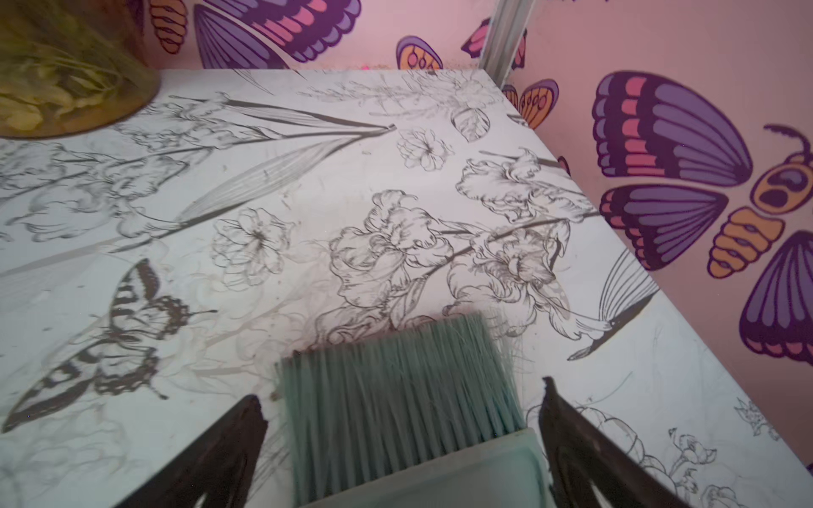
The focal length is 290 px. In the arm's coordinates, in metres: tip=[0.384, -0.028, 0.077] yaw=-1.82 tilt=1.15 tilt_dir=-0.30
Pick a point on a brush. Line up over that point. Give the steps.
Brush: pixel (396, 386)
Where the gripper would land: (389, 439)
Gap right in the image: about 0.003 m
Gap up in the image: about 0.022 m
Image right, in the arm's axes = (cos(yaw), sin(yaw)) = (cos(-1.82), sin(-1.82)) = (-0.247, -0.969)
Image up, in the arm's axes = (-sin(yaw), cos(yaw)) = (0.969, -0.247)
Move = gap right * image right + gap up * image up = 0.003 * (-0.247, -0.969) + 0.022 * (0.969, -0.247) = (0.021, -0.008) m
New position = tip + move = (0.384, -0.028) + (0.021, -0.008) = (0.405, -0.036) m
Length of the move = sqrt(0.021^2 + (-0.008)^2) = 0.022 m
Lined up before moving (within 0.02 m)? 0.022 >= 0.02, so no
